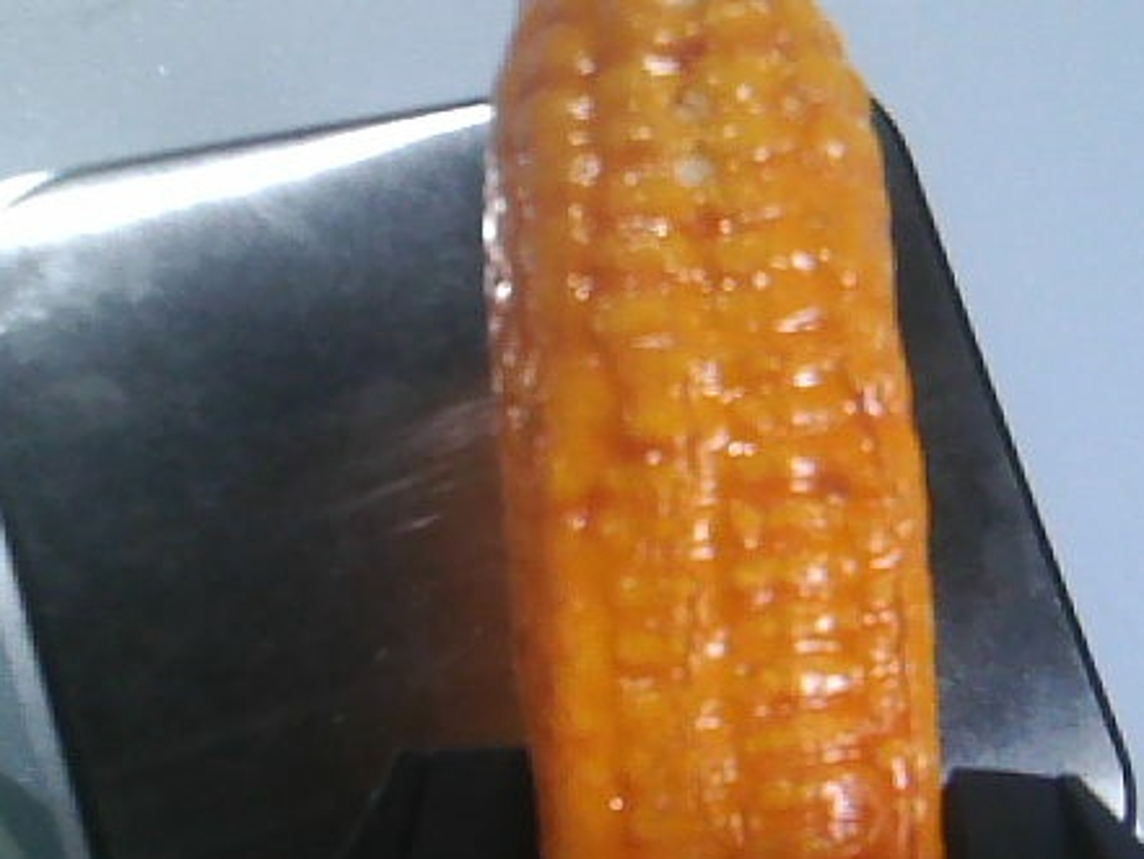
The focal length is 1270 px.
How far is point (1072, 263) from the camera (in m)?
0.25
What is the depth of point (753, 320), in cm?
10.2
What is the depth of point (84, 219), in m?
0.16
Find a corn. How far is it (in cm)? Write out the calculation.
Location: (719, 512)
Opposite edges: (519, 630), (930, 599)
Size in pixels = sqrt((930 - 519)^2 + (630 - 599)^2) = 412 px
Real size ≈ 3.4 cm
Distance from the camera = focal length * real size / size in pixels = 1270 * 3.4 / 412 = 10.5 cm
